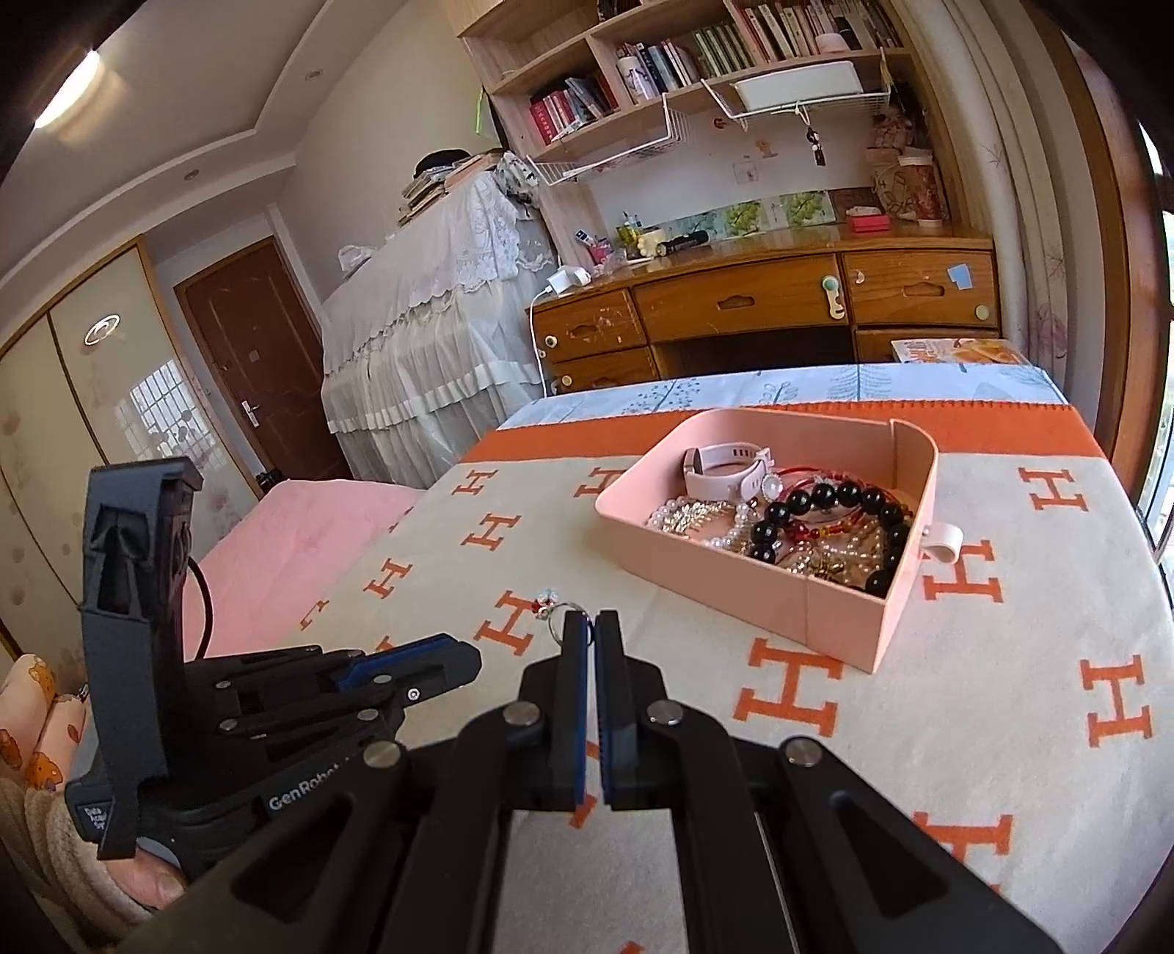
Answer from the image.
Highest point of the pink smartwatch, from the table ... 1.3 inches.
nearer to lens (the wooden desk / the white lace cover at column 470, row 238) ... The wooden desk.
